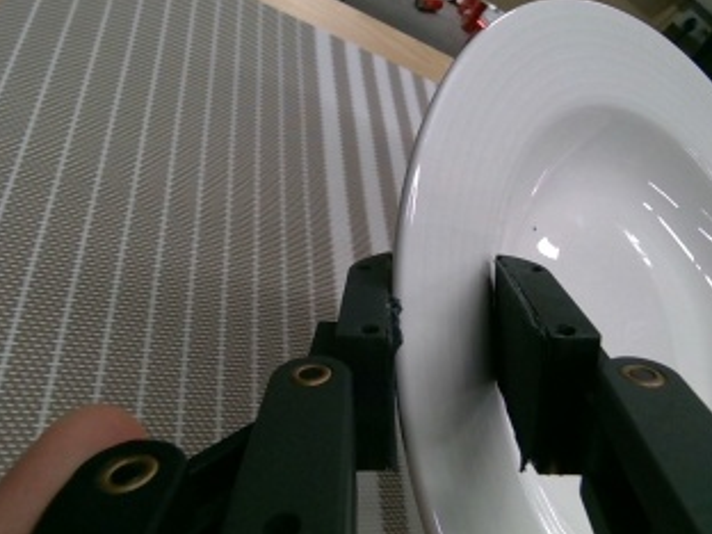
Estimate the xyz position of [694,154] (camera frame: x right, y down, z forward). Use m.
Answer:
(0.124, -0.041, 0.170)

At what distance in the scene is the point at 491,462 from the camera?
8.5cm

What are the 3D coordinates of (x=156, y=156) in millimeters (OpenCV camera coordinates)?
(-84, -47, 220)

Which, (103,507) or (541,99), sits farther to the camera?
(541,99)

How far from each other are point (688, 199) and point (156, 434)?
0.204 metres

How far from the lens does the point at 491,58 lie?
0.108 metres

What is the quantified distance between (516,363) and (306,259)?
158 mm

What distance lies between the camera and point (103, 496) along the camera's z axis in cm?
5.5

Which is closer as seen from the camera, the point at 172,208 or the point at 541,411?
the point at 541,411

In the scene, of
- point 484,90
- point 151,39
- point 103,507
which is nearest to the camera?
point 103,507

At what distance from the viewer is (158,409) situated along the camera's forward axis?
16.9 cm

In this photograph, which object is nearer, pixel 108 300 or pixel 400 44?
pixel 108 300

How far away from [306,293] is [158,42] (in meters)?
0.149

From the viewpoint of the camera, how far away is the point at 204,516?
0.063 meters

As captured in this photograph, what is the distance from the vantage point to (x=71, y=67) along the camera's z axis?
22.3 centimetres

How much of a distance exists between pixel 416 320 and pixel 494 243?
27 millimetres

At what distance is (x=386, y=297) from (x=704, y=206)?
0.156 m

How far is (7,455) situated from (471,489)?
13.3 centimetres

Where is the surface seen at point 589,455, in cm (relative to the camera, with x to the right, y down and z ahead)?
(3.5, 2.8, 7.0)

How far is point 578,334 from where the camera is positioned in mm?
70

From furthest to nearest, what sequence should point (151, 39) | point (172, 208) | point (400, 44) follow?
point (400, 44) > point (151, 39) > point (172, 208)

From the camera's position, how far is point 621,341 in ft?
0.513

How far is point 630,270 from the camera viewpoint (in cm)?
16.8
